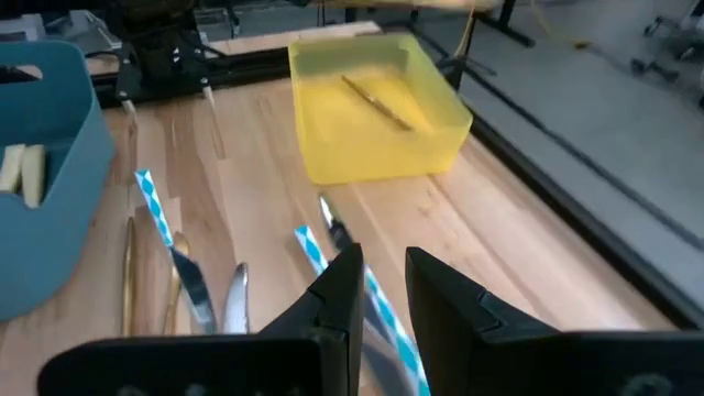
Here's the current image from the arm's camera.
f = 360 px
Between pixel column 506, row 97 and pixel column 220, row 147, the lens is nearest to pixel column 220, row 147.
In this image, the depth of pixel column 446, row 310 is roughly 0.07 metres.
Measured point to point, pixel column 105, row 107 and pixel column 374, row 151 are 0.40 metres apart.
